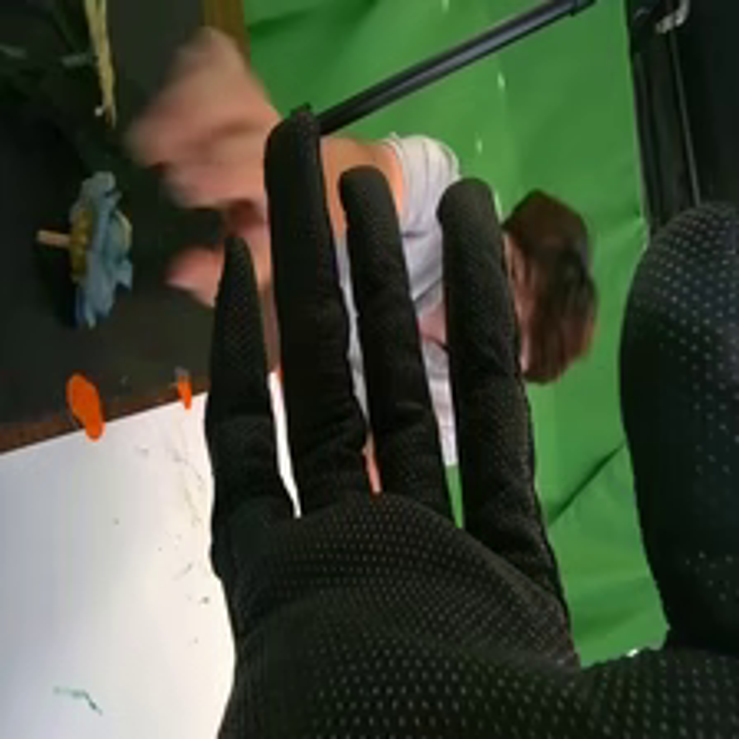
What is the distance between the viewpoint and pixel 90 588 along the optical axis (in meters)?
0.16

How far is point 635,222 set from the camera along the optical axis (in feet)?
2.96

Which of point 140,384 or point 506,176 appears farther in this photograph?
point 506,176

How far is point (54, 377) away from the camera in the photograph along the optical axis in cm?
16.3

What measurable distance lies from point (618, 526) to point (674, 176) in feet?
2.63

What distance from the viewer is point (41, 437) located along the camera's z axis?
0.505 feet

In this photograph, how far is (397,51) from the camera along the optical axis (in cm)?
76.8

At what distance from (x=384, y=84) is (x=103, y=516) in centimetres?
33.8

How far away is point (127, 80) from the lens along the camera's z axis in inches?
9.17

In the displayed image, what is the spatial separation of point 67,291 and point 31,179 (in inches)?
1.19

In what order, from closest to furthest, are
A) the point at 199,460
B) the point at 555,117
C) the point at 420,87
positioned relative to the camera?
the point at 199,460
the point at 420,87
the point at 555,117

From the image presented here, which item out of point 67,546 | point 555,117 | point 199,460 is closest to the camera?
point 67,546

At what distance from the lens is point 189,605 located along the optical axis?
218 mm

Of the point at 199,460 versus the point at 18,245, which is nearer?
the point at 18,245

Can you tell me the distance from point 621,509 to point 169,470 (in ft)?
3.81

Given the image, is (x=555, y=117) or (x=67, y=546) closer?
(x=67, y=546)

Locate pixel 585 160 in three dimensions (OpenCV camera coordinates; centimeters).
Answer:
(50.9, -27.9, 88.6)

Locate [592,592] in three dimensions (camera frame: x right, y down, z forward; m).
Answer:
(0.621, 0.359, 1.048)

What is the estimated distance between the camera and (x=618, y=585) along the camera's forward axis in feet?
3.38

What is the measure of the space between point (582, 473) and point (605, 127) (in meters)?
0.52

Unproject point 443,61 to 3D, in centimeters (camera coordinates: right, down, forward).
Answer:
(7.3, -17.8, 38.5)

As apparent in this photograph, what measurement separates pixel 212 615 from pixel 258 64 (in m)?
0.70

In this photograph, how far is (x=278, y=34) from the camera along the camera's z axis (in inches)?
29.34
